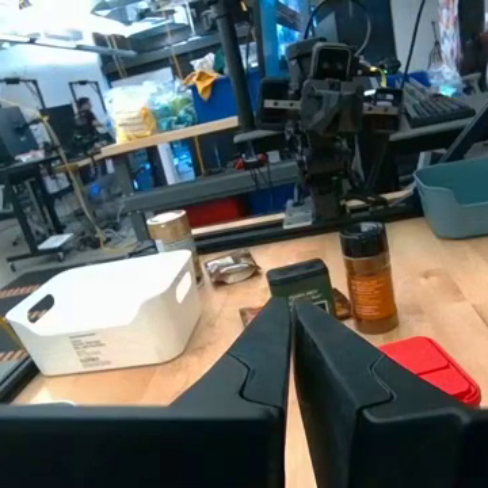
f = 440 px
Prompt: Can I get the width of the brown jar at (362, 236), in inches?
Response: 1.7 in wide.

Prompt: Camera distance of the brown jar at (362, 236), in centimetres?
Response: Approximately 40.9 cm.

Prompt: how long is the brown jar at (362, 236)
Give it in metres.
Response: 0.112 m or so.

